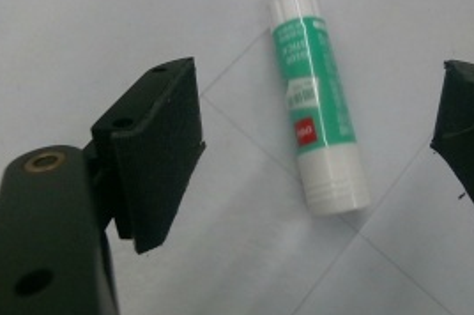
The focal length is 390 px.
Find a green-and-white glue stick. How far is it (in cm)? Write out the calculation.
Pixel: (315, 115)
Endpoints: (287, 107), (344, 95)
Size in pixels = sqrt((344 - 287)^2 + (107 - 95)^2) = 58 px
True size: about 2.4 cm
Distance from the camera = focal length * true size / size in pixels = 390 * 2.4 / 58 = 16.1 cm
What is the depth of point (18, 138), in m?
0.165
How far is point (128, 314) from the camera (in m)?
0.150
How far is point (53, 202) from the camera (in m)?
0.064
